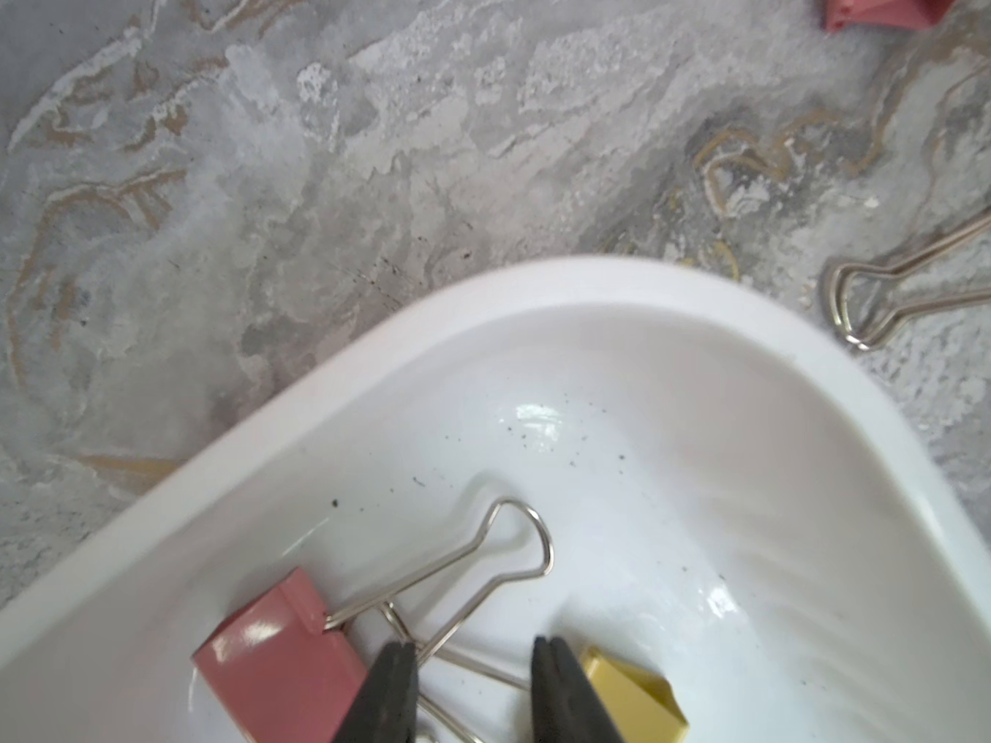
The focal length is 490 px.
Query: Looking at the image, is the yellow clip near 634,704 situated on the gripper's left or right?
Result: right
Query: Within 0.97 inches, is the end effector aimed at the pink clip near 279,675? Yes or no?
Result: no
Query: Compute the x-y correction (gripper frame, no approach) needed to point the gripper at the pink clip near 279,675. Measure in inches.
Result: left 1.8 inches / down 1.0 inches
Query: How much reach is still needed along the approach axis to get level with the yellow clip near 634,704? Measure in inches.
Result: approx. 0.3 inches
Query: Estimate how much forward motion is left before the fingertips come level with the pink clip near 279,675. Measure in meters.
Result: approx. 0.013 meters
